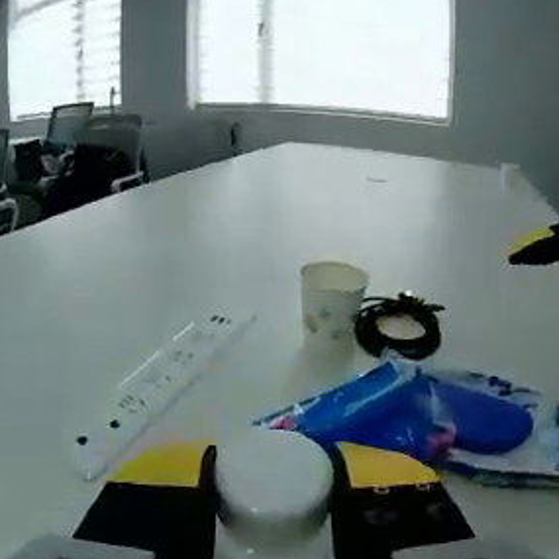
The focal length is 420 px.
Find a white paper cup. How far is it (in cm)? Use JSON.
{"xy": [334, 293], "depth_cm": 41.8}
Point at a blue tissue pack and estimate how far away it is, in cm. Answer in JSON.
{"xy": [477, 426], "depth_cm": 30.7}
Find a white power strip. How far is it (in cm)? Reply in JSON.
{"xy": [177, 363], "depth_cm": 40.8}
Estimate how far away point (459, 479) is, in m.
0.27
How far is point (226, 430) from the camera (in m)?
0.33
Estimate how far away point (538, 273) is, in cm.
58.0
